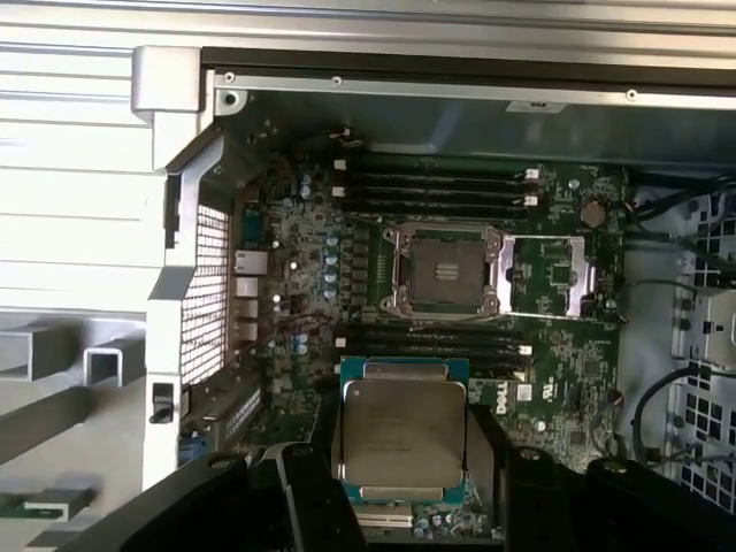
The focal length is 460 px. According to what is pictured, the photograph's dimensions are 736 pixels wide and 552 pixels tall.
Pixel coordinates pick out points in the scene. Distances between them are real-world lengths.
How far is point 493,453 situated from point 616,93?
182 mm

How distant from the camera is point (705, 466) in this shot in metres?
0.351

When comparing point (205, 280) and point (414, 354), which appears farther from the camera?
point (414, 354)

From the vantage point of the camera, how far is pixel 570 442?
369mm

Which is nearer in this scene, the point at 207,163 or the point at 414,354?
the point at 207,163

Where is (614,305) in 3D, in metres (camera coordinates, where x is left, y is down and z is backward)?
(-0.198, 0.019, -0.365)

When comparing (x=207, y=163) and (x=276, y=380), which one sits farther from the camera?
(x=276, y=380)

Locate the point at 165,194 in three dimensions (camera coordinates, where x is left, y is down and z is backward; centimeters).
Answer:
(10.3, -4.4, -22.8)

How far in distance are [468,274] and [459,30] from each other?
0.204 meters

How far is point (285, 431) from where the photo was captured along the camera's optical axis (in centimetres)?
36.1

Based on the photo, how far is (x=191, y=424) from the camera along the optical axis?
0.254m

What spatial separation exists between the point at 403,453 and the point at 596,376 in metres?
0.273

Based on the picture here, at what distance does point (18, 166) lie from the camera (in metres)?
0.383

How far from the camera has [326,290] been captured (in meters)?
0.360

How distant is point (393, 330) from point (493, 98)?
19.9 cm

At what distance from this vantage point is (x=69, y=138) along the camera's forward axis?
0.381m

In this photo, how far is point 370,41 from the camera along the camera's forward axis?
0.377 meters

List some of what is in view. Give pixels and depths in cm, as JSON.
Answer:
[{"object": "cpu", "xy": [401, 431], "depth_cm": 15.8}]
